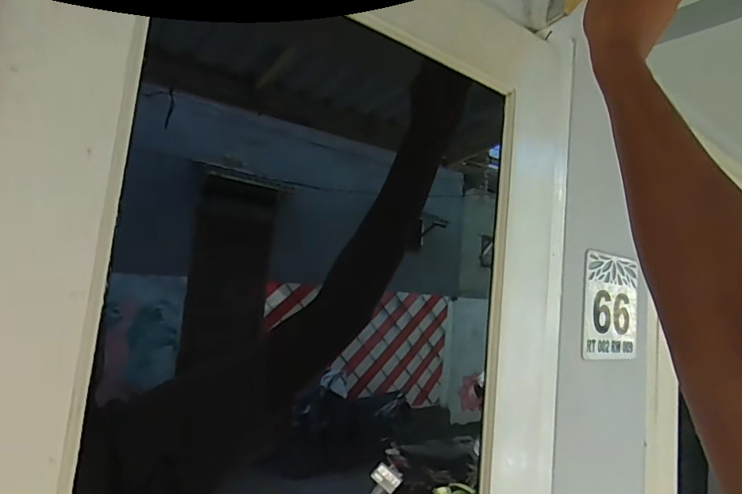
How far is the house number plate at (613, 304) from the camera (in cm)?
70.0
